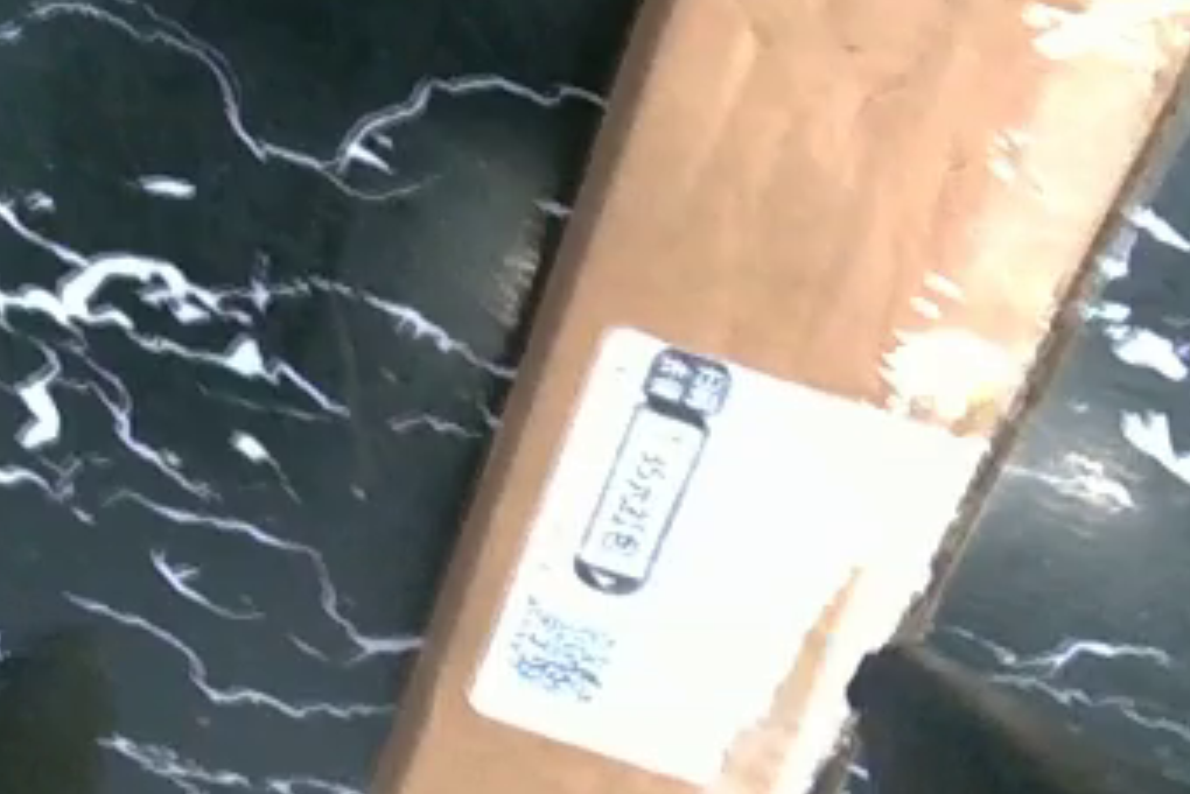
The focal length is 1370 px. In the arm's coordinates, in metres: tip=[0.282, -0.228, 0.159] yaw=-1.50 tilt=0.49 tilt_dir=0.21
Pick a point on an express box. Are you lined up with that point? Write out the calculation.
Express box: pixel (876, 117)
Going straight down, the gripper lands at: (517, 420)
Error right in the picture ≈ 0.051 m
Error up in the picture ≈ 0.051 m
Picture right, in the arm's axes = (cos(yaw), sin(yaw)) = (cos(-1.50), sin(-1.50)) = (0.071, -0.997)
Picture up, in the arm's axes = (-sin(yaw), cos(yaw)) = (0.997, 0.071)
Move = error right × picture right + error up × picture up = 0.051 × (0.071, -0.997) + 0.051 × (0.997, 0.071) = (0.054, -0.047) m
New position = tip + move = (0.282, -0.228) + (0.054, -0.047) = (0.336, -0.275) m
Distance to move = √(0.054² + (-0.047)²) = 0.072 m
Lined up (within 0.02 m)? 0.072 ≥ 0.02, so no
